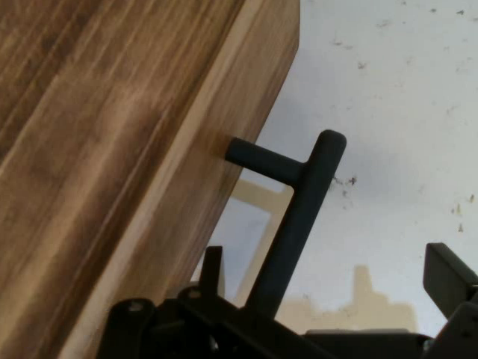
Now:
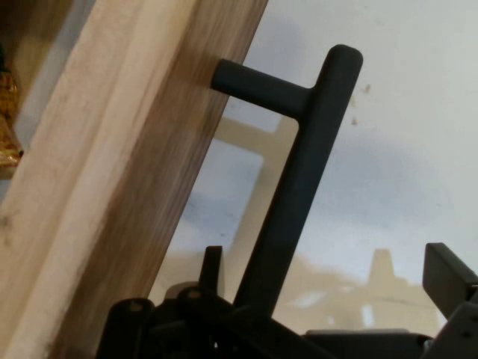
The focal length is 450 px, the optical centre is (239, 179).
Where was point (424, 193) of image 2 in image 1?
out of view
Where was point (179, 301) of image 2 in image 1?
on the gripper
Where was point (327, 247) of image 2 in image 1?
hidden
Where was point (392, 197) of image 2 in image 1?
out of view
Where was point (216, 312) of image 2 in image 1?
on the gripper
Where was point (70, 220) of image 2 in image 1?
hidden
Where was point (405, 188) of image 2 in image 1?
out of view
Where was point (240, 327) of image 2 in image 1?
on the gripper
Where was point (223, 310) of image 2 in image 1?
on the gripper
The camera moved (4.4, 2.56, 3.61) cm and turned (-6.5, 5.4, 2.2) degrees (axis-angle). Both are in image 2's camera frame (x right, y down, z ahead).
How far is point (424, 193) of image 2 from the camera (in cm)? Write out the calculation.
Same point in image 1: out of view, so can't triangulate
Depth by eye ≈ 24.5 cm
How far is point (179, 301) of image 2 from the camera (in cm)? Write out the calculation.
Same point in image 1: it moves with the camera, so can't triangulate
Depth by eye ≈ 12.5 cm
